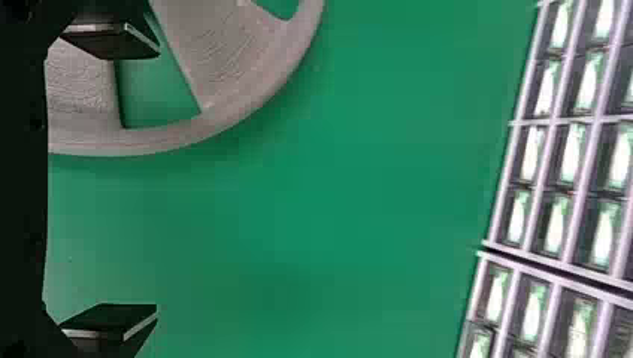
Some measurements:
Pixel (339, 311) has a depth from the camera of 0.343 meters.
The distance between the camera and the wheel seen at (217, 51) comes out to 0.270 meters.
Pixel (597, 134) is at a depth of 0.335 meters.
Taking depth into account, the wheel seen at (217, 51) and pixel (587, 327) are 0.426 meters apart.
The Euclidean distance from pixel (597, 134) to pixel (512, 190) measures 0.102 meters.
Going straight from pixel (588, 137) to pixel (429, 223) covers 0.189 meters.
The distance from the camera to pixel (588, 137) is 0.341 meters.
